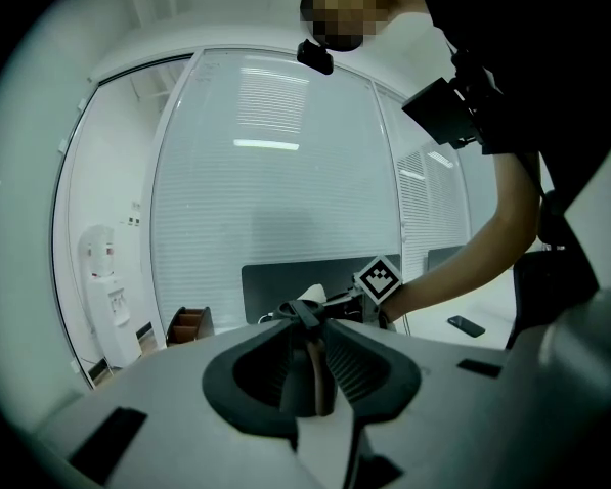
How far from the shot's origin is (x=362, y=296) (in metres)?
0.271

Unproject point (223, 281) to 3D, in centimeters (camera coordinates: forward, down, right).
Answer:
(55.0, 14.4, -31.6)

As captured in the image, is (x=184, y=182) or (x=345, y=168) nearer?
(x=184, y=182)

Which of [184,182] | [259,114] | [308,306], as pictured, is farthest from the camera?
[259,114]

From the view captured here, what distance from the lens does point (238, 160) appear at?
0.564 m

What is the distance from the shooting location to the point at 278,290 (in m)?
0.581

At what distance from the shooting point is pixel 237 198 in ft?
1.861

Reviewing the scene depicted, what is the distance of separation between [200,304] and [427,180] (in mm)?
1511

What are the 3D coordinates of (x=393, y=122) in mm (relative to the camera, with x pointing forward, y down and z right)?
(812, -848, 603)

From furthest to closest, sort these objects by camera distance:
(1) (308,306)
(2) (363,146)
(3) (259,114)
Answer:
(2) (363,146), (3) (259,114), (1) (308,306)

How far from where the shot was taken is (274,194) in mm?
608

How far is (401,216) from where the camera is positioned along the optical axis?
2.602 feet

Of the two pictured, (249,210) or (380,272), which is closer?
(380,272)

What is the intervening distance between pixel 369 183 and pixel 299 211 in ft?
1.372

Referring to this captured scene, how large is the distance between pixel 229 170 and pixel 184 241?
333 mm

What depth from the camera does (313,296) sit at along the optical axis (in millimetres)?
342

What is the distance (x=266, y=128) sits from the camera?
592 millimetres

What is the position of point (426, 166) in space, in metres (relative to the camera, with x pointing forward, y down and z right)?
(0.895, -0.582, 0.891)

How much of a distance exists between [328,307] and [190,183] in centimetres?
65.6

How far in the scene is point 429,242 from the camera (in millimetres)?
875

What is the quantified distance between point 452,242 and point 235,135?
5.395 feet

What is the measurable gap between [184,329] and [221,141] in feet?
2.343

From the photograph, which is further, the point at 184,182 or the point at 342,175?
the point at 342,175
